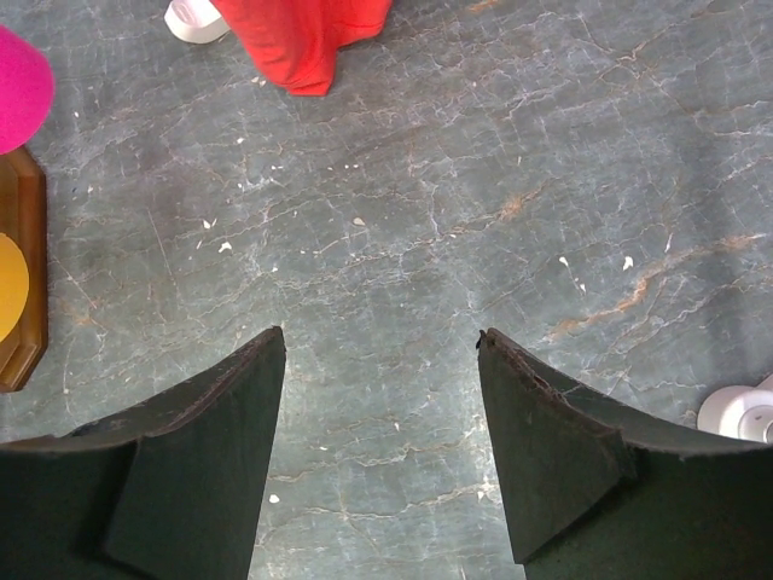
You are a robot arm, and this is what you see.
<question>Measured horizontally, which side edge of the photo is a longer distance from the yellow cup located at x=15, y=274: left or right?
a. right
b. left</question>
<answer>a</answer>
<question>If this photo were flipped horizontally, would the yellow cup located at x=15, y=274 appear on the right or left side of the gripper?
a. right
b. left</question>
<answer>a</answer>
